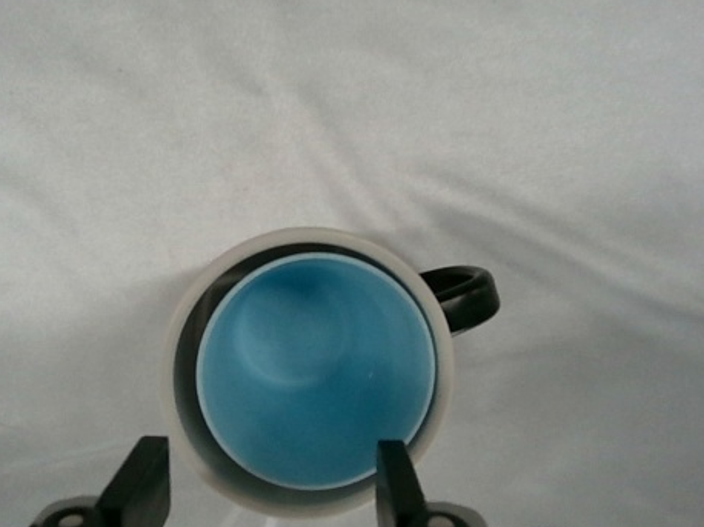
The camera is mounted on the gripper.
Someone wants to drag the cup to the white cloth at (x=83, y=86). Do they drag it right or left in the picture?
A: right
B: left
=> B
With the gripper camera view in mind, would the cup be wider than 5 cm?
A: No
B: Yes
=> B
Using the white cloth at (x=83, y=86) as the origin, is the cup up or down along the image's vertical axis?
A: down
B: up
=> A
